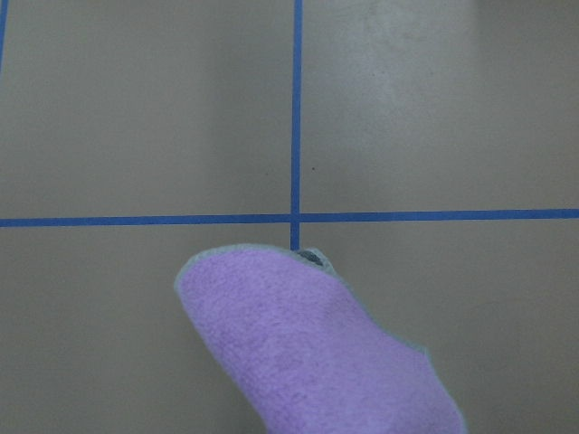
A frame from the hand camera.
**What is the distance between pixel (496, 287) and pixel (292, 38), measured point to point? Answer in cm. Tell me briefly.**
That's roughly 36.7 cm.

**What is the distance between pixel (152, 348) and pixel (38, 190), measured point to point? Answer in cm. Tell me briefly.**
That's roughly 24.3 cm.

**What is the distance between pixel (529, 337) and pixel (557, 410), measured point to point? Answer in cm. Tell me briefly.**
That's roughly 7.5 cm.

**Please tell me the depth of pixel (38, 190) as seen from the camera. Answer in cm. Tell me briefly.**
Roughly 51.7 cm from the viewpoint.

**Depth reading at pixel (557, 410)? Answer in cm. Tell me briefly.**
Its depth is about 41.7 cm.

**How much further from the camera does pixel (113, 103) appear to be than pixel (496, 287)? Answer in cm. Tell me briefly.**
Around 8.1 cm, I think.

**So how far away from us is pixel (152, 348) in this picture? Answer in cm. Tell me briefly.**
Roughly 47.4 cm from the viewpoint.

**Which is nearer in depth, pixel (292, 38) or pixel (529, 337)? Tell me briefly.**
Pixel (529, 337), I think.

